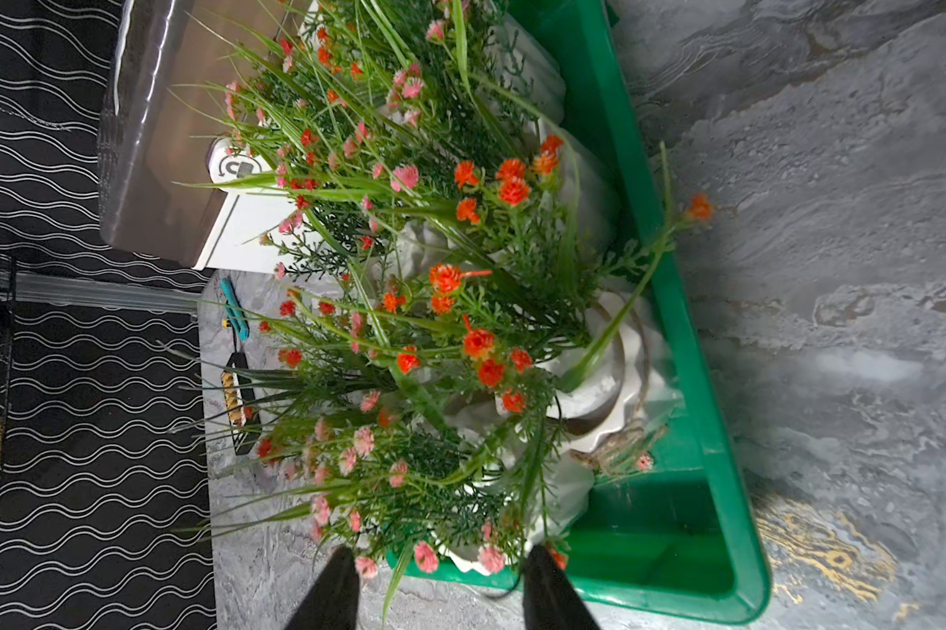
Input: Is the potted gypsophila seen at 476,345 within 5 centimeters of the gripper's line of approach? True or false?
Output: True.
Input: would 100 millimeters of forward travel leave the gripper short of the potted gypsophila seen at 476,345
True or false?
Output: False.
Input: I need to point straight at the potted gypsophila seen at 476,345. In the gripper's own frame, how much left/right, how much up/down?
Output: Right 1.0 centimeters, up 2.3 centimeters.
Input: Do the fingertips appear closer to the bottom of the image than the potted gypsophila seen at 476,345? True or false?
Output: True.
